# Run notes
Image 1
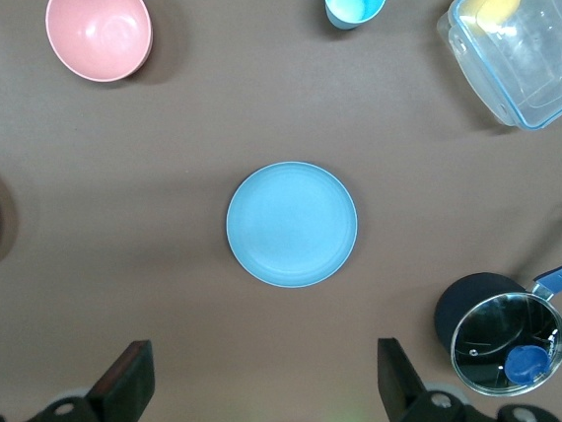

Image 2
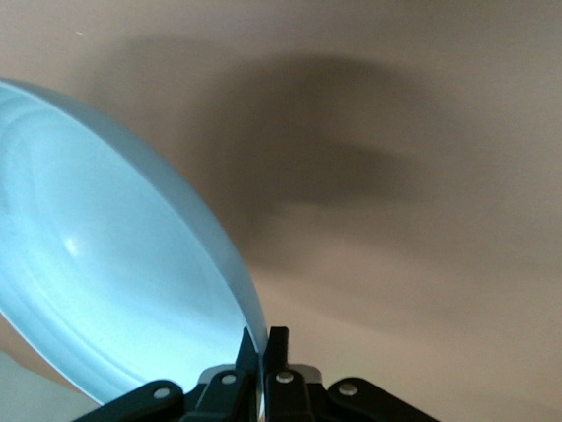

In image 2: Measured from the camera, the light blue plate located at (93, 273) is 8.2 in away.
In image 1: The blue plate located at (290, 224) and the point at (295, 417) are 14.1 in apart.
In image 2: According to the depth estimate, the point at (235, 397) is 4.3 in from the camera.
